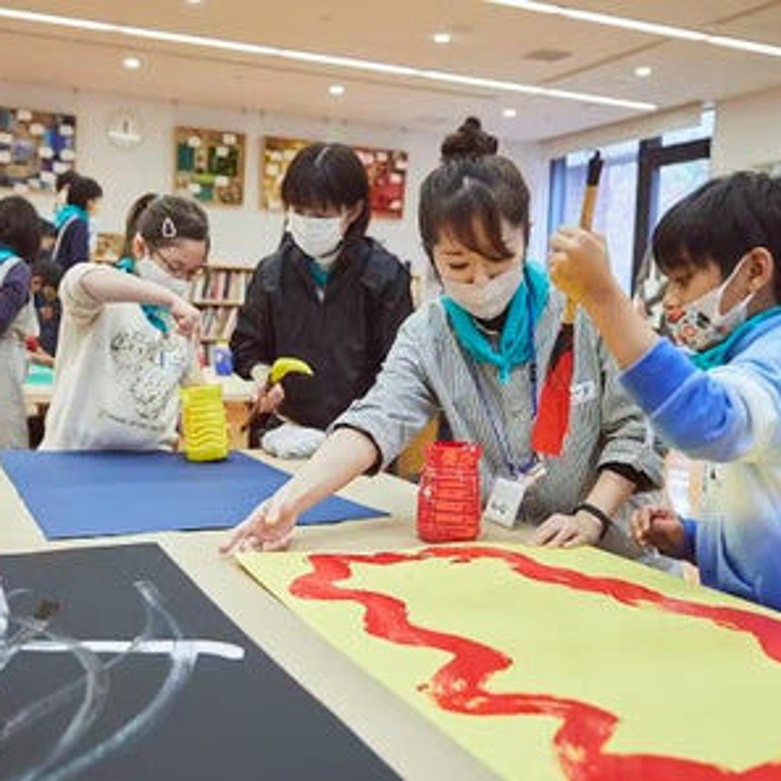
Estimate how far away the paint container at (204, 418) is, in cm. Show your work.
Edges: (199, 384), (207, 462)
Real size ~ 15.3 cm
Size in the image = sqrt((207 - 199)**2 + (462 - 384)**2) = 78 px
Focal length ~ 950 px
Distance from the camera = focal length * real size / size in the image = 950 * 15.3 / 78 = 186.3 cm
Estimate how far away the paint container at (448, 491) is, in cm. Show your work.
Edges: (448, 440), (447, 542)
Real size ~ 13.8 cm
Size in the image = sqrt((448 - 447)**2 + (542 - 440)**2) = 102 px
Distance from the camera = focal length * real size / size in the image = 950 * 13.8 / 102 = 128.5 cm
